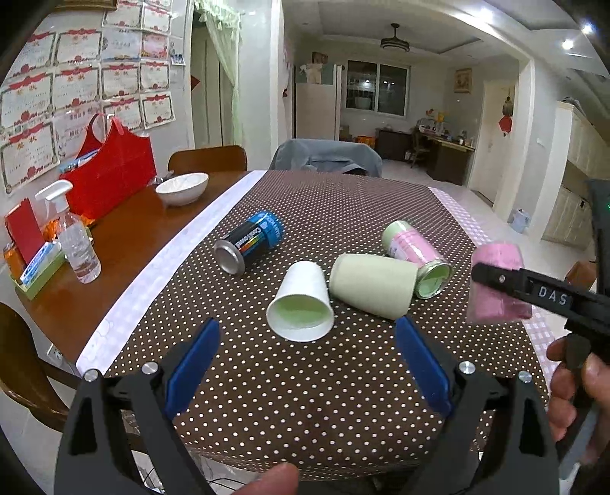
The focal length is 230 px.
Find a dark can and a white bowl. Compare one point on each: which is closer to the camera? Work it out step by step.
Dark can: pixel (259, 234), depth ≈ 36.5 cm
White bowl: pixel (174, 196), depth ≈ 55.6 cm
Depths: 36.5 < 55.6
Closer to the camera: dark can
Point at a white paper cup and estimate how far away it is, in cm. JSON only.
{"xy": [301, 315], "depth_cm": 27.1}
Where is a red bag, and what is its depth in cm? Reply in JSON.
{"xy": [121, 169], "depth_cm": 62.1}
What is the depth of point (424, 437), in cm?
16.1
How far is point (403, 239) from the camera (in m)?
0.354
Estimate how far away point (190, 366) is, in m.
0.077
